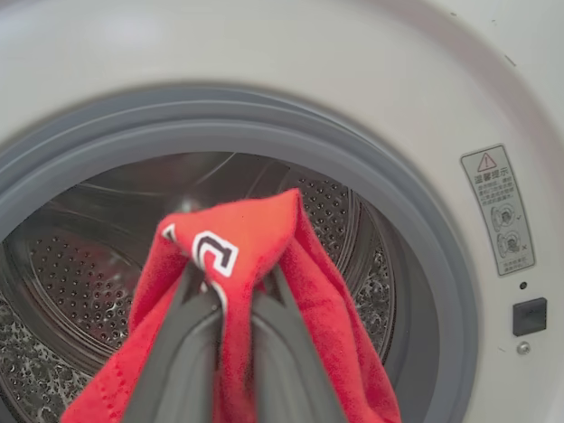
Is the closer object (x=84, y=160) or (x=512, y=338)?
(x=84, y=160)

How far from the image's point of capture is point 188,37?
0.577 feet

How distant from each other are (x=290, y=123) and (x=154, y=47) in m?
0.067

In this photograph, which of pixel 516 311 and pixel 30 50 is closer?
pixel 30 50

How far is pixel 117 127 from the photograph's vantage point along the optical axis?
0.183 metres

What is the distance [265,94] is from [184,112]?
36 millimetres

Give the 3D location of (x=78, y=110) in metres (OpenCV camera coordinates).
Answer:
(-0.086, -0.043, 0.177)

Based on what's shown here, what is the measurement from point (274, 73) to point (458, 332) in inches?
6.86

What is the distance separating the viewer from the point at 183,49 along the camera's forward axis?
0.177m

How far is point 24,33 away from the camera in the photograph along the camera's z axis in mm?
162

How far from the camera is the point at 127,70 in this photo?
17.5cm

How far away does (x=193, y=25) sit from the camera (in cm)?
17.6

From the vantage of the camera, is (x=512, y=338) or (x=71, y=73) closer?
(x=71, y=73)

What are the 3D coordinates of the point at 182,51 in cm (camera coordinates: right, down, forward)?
(-4.1, -6.7, 17.7)

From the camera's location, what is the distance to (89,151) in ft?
0.588

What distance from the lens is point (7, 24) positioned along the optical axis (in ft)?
0.520

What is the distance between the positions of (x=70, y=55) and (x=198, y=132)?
0.061m

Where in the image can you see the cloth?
(329, 334)
